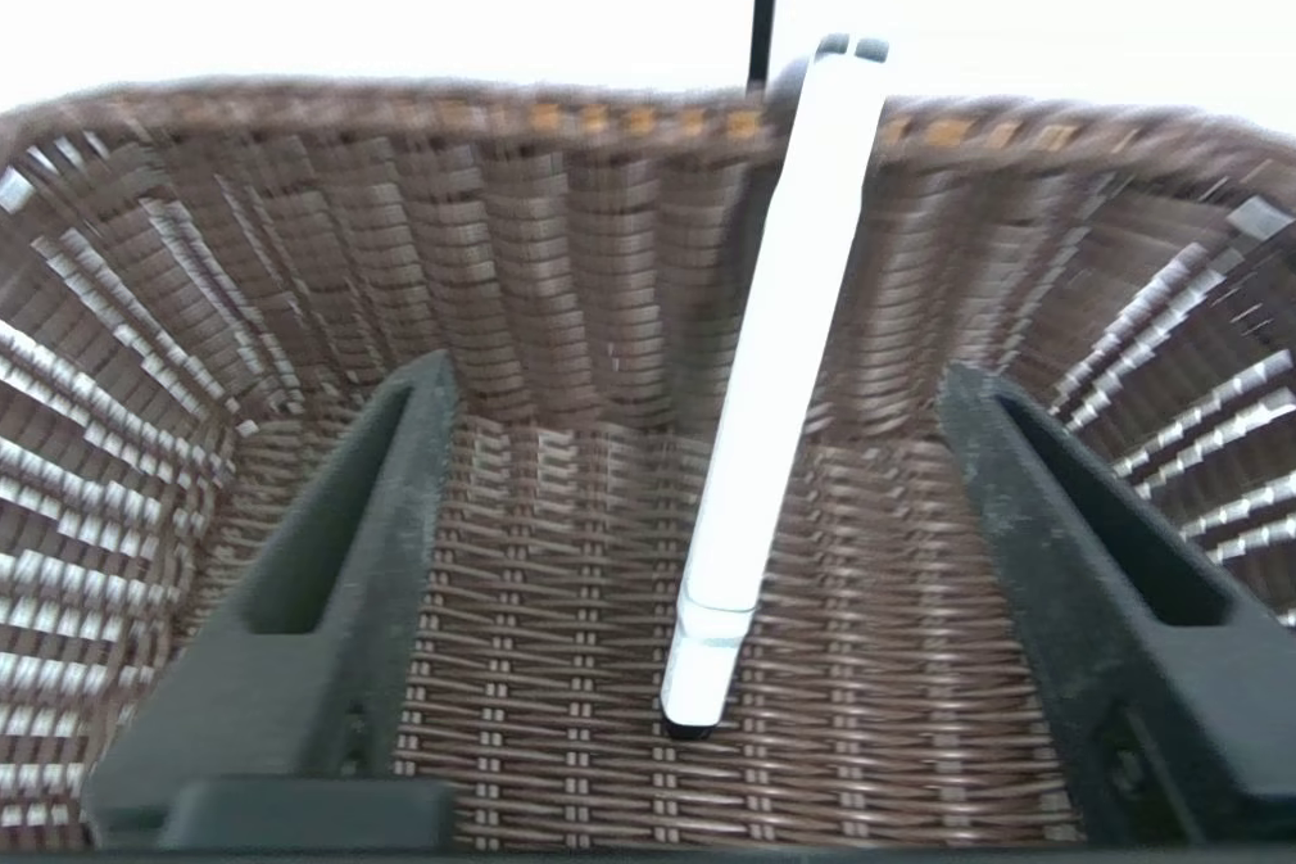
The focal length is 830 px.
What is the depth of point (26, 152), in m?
0.182
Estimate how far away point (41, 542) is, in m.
0.189
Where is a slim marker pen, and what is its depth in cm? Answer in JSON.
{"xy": [766, 378], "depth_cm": 16.3}
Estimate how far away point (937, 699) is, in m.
0.203
